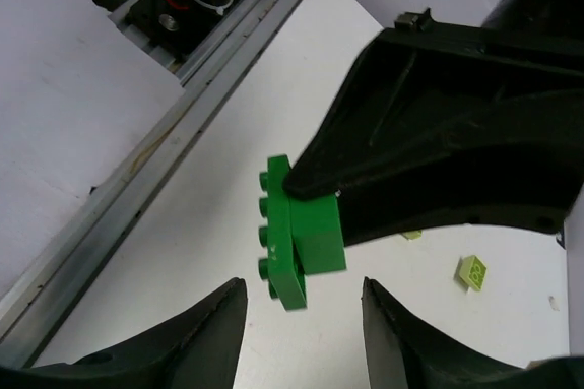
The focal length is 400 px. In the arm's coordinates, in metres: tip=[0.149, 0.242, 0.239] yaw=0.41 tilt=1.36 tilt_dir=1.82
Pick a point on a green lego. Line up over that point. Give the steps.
Green lego: at (300, 239)
Going straight down, the gripper lands at: (291, 294)
Error right in the picture ≈ -0.001 m
Error up in the picture ≈ 0.021 m
Picture right, in the arm's axes = (cos(yaw), sin(yaw)) = (cos(0.41), sin(0.41)) = (0.917, 0.399)
Picture up, in the arm's axes = (-sin(yaw), cos(yaw)) = (-0.399, 0.917)
Move = error right × picture right + error up × picture up = -0.001 × (0.917, 0.399) + 0.021 × (-0.399, 0.917) = (-0.009, 0.019) m
Goal = tip + move = (0.149, 0.242) + (-0.009, 0.019) = (0.140, 0.261) m
Distance to move = √((-0.009)² + 0.019²) = 0.021 m
Lined up to begin with (within 0.02 m)? 0.021 ≥ 0.02, so no
